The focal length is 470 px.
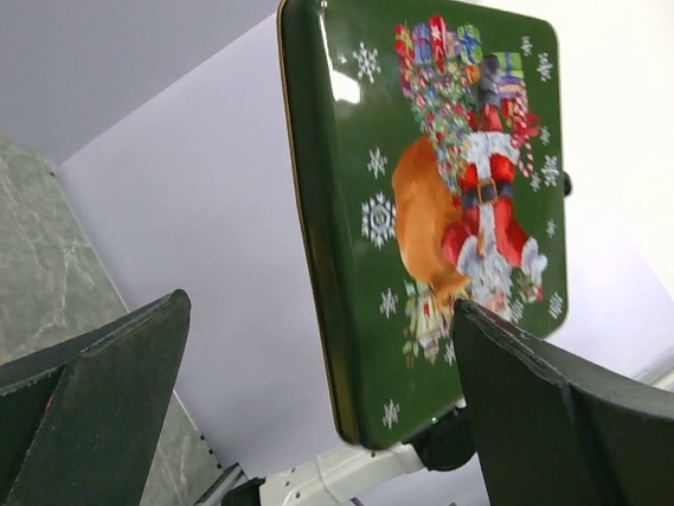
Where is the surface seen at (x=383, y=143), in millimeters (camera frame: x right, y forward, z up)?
(17, 169, 40)

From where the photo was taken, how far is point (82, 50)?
0.753 m

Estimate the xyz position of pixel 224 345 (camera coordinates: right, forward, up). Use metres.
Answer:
(-0.217, 0.894, -0.178)

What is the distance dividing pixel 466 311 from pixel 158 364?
8.8 cm

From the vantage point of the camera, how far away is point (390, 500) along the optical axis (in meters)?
0.863

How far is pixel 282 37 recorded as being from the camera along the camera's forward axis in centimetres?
16.0

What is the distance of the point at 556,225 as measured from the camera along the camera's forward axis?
0.837 feet

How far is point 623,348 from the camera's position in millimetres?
891

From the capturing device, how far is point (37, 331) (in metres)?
0.613

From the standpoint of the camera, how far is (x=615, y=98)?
3.097ft

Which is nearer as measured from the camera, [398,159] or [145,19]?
[398,159]

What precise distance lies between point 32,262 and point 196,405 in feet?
1.283

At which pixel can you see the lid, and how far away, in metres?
[432, 200], 0.187 metres

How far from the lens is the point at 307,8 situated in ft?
0.505

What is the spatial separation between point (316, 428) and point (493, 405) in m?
0.808

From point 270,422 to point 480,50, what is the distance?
2.646 ft

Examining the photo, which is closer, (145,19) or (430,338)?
(430,338)

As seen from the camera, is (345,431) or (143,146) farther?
(143,146)
